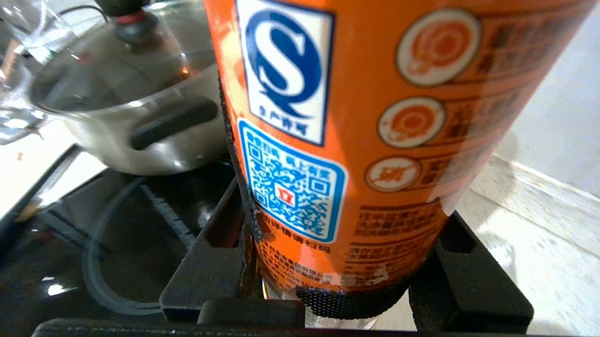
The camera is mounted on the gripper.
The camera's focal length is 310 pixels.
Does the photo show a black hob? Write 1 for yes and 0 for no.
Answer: 1
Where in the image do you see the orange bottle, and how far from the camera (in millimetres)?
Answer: (375, 117), 41 mm
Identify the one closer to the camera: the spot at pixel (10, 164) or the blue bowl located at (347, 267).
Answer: no blue bowl visible
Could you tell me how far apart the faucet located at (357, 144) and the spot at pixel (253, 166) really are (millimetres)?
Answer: can't see any faucet
